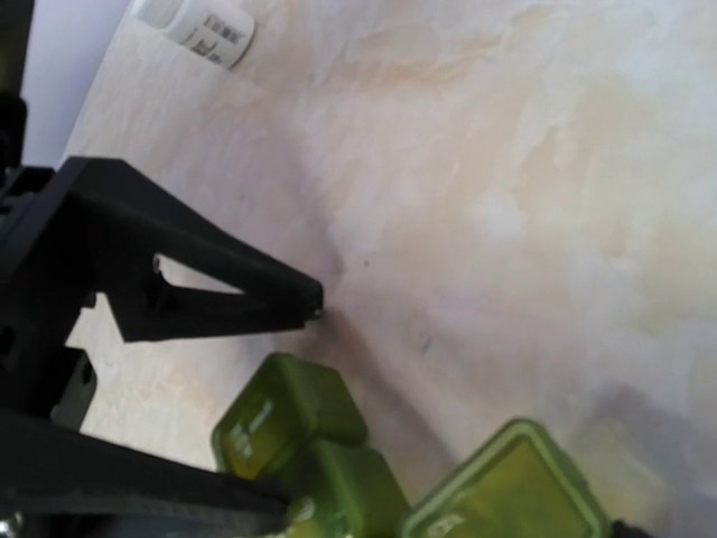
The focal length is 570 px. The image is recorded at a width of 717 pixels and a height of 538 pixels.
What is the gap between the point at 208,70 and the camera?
0.318 metres

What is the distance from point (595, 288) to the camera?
4.63 inches

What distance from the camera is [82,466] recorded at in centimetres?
10.7

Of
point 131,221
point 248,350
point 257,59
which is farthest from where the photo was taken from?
point 257,59

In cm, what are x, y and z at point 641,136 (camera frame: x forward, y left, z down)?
(11.9, -6.5, -3.0)

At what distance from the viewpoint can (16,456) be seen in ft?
0.333

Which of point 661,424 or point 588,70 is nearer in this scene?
point 661,424

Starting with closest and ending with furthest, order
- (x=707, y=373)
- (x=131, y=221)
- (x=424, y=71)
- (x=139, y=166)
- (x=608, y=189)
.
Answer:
(x=707, y=373) < (x=608, y=189) < (x=131, y=221) < (x=424, y=71) < (x=139, y=166)

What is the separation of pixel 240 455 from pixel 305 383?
0.092 feet

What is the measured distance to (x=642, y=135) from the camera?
118 mm

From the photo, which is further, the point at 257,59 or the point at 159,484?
the point at 257,59

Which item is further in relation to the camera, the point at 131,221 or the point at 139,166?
the point at 139,166

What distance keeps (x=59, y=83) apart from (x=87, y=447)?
1.989ft

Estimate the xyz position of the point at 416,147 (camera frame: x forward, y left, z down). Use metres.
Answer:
(0.171, -0.019, -0.037)

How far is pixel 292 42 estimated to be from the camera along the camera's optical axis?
0.823ft

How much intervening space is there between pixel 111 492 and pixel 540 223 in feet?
0.369

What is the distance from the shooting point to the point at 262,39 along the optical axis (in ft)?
0.904

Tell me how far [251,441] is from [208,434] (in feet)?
0.230

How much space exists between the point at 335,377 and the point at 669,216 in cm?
9.6

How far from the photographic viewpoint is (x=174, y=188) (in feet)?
0.989

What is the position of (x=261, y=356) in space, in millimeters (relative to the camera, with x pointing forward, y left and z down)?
(198, 32, 31)

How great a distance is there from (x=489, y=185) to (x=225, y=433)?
10.0 centimetres

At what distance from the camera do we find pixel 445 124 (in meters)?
0.165
